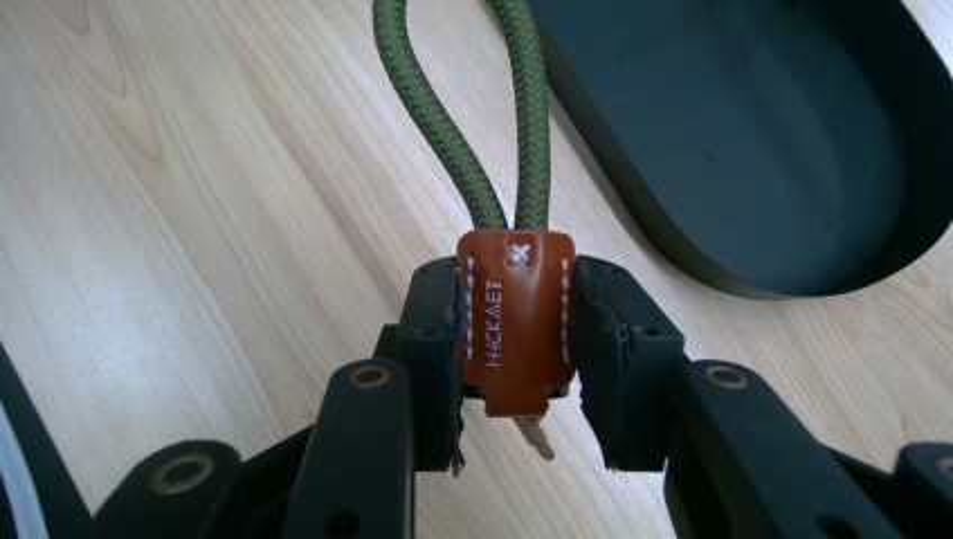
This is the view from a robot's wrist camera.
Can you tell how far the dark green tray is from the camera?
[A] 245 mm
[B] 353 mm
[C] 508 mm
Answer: [A] 245 mm
